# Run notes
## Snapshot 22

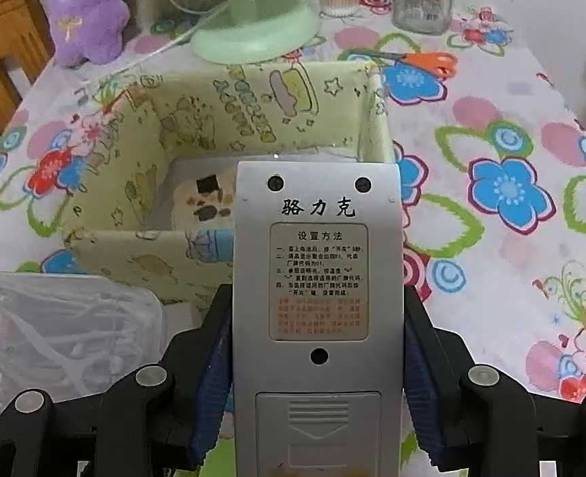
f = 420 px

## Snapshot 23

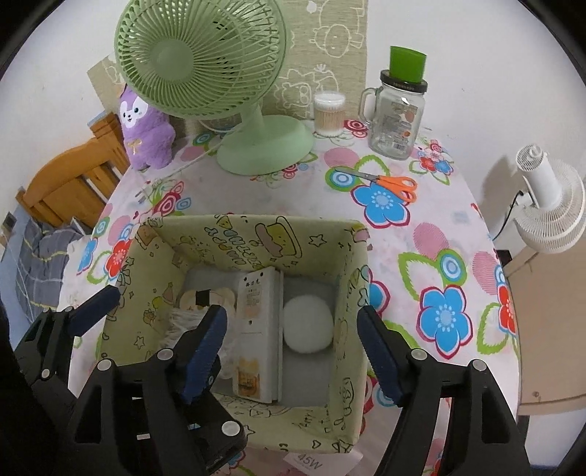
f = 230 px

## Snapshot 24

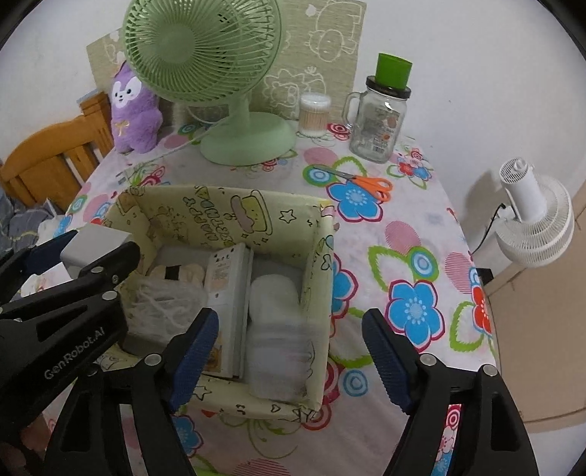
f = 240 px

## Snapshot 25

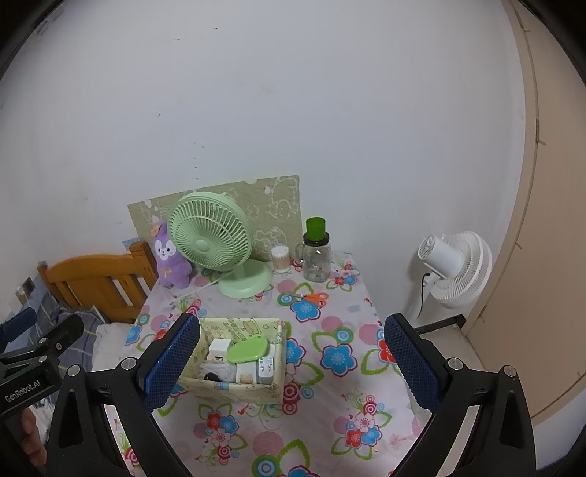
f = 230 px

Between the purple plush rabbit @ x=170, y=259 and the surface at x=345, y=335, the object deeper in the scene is the purple plush rabbit @ x=170, y=259.
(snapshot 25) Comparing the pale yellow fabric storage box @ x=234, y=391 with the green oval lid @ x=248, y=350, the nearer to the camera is the pale yellow fabric storage box.
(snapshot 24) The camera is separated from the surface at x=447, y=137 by 0.451 metres.
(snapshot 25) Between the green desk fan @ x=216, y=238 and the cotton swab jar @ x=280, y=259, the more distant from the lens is the cotton swab jar.
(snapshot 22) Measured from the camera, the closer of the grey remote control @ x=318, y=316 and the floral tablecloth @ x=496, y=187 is the grey remote control.
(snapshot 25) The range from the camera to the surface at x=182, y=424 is 0.319 metres.
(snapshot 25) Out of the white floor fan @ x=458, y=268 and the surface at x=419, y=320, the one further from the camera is the surface at x=419, y=320.
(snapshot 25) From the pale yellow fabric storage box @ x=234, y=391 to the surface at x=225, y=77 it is 0.722 metres.
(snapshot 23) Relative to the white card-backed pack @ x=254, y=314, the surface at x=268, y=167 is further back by 0.137 metres.
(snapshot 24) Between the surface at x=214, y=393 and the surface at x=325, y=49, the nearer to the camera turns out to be the surface at x=214, y=393.
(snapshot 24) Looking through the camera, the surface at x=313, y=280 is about 0.150 metres away.
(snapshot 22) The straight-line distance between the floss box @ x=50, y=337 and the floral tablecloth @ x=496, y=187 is 0.333 metres.
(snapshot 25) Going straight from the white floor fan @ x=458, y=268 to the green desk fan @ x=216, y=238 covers 0.744 metres.
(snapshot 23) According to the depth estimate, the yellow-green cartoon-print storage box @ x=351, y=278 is 0.145 metres from the camera.
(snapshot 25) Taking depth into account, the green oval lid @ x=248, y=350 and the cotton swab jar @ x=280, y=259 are 0.320 metres apart.
